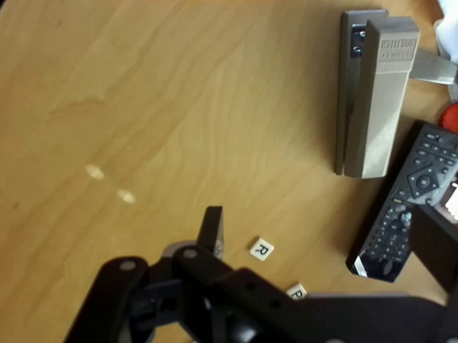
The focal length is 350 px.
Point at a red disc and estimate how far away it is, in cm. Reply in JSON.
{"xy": [457, 118], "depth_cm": 32.9}
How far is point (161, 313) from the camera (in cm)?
11.4
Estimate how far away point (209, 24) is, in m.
0.276
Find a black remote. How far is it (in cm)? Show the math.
Location: (399, 214)
Opposite edges: (370, 277), (444, 130)
Size in the image = √((444 − 370)² + (277 − 130)²) = 165 px
True size ≈ 15.9 cm
Depth = focal length × true size ÷ size in the image = 350 × 15.9 ÷ 165 = 33.7 cm
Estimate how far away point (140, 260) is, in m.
0.111
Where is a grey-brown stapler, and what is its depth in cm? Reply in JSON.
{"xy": [381, 99], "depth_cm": 28.6}
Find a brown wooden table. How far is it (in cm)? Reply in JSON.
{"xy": [160, 119], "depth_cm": 29.7}
